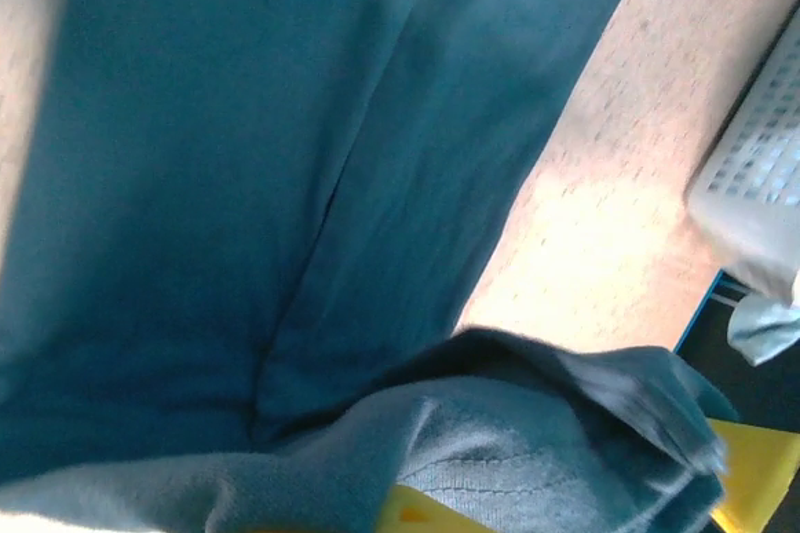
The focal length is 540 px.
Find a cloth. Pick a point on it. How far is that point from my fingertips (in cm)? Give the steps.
Where the fingertips would meet: pixel (366, 517), depth ~ 9.3 cm
Cloth: pixel (764, 327), depth ~ 41.0 cm
Forward = object depth - fingertip depth = 41.0 - 9.3 = 31.7 cm
Right of the fingertips ~ 31.3 cm
Down from the fingertips ~ -2.9 cm
Distance = sqrt(forward**2 + right**2 + down**2) = sqrt(31.7**2 + 31.3**2 + (-2.9)**2) = 44.6 cm
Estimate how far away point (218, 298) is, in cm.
19.7
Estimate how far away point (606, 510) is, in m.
0.134
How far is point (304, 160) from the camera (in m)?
0.194
